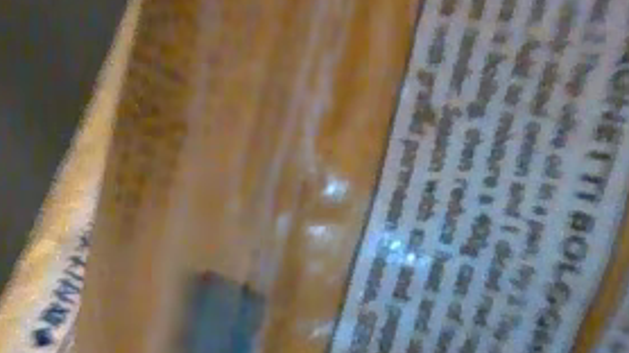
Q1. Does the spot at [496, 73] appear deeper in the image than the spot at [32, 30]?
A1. no

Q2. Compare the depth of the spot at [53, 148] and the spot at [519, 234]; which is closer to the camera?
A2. the spot at [519, 234]

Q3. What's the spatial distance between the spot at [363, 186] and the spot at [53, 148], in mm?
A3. 80 millimetres

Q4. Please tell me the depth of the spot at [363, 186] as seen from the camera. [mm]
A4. 70 millimetres

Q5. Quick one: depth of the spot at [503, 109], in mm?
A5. 69 millimetres

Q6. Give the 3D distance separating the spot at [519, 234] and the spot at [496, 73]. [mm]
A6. 15 millimetres

